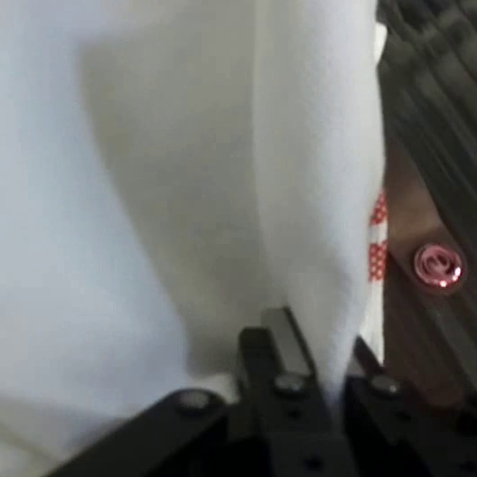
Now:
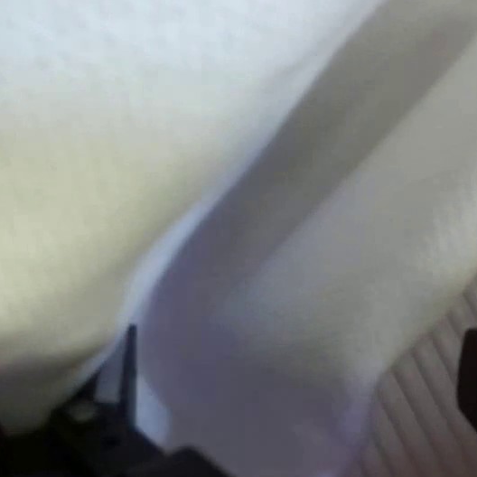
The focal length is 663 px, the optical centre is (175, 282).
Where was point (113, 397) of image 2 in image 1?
on the gripper
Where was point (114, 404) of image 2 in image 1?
on the gripper
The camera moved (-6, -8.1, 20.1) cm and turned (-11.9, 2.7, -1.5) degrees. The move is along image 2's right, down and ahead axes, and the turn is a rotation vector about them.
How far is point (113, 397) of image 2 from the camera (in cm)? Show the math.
Match in image 1: it moves with the camera, so can't triangulate
Estimated depth ≈ 12.5 cm
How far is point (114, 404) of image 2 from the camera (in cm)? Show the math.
Match in image 1: it moves with the camera, so can't triangulate
Estimated depth ≈ 12.3 cm
